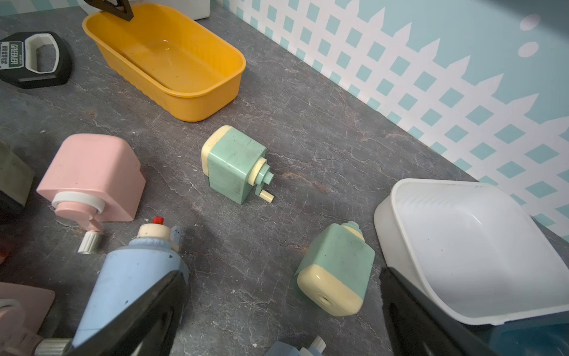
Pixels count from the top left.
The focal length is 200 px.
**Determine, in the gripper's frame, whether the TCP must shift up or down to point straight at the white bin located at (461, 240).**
down

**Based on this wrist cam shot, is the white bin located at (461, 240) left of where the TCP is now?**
no

